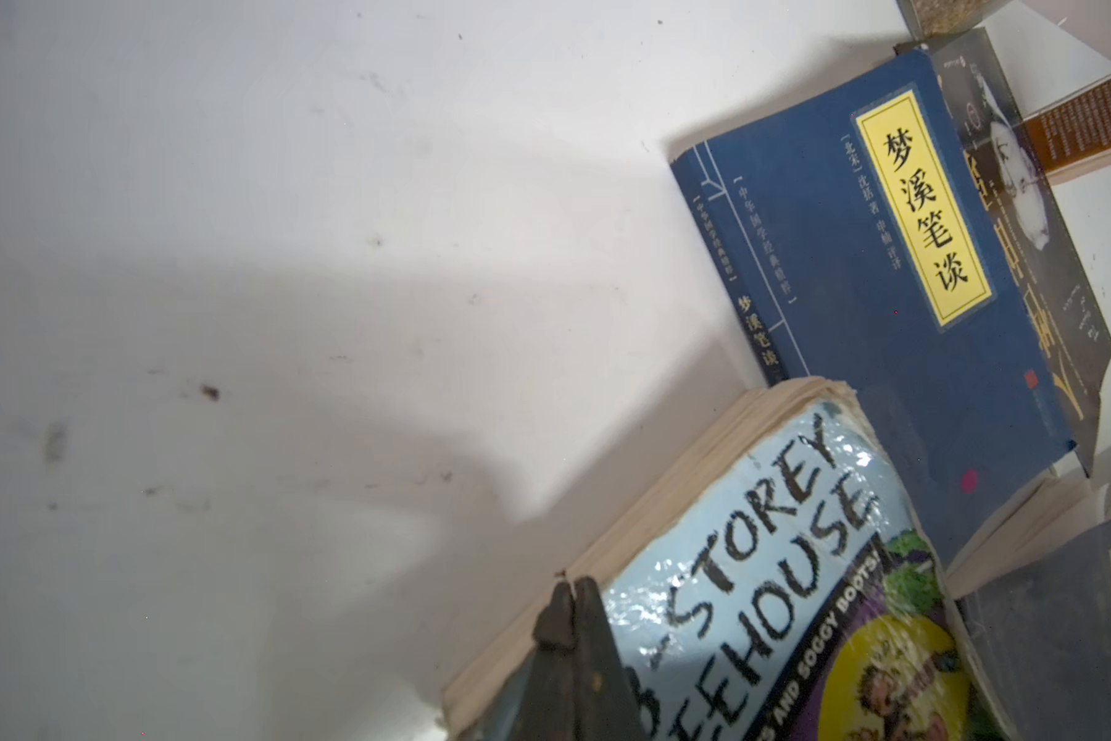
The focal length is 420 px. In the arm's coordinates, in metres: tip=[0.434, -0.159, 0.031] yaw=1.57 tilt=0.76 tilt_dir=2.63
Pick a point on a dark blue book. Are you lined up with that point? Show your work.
Dark blue book: pixel (837, 204)
Spot straight below the gripper: (538, 574)
Gap right in the picture: about 0.118 m
Gap up in the picture: about 0.120 m
Picture right, in the arm's axes = (cos(yaw), sin(yaw)) = (cos(1.57), sin(1.57)) = (0.001, 1.000)
Picture up, in the arm's axes = (-sin(yaw), cos(yaw)) = (-1.000, 0.001)
Move = gap right * picture right + gap up * picture up = 0.118 * (0.001, 1.000) + 0.120 * (-1.000, 0.001) = (-0.120, 0.118) m
Target = tip + move = (0.434, -0.159) + (-0.120, 0.118) = (0.314, -0.041) m
Distance to move = sqrt((-0.120)^2 + 0.118^2) = 0.168 m
Lined up (within 0.02 m)? 0.168 >= 0.02, so no
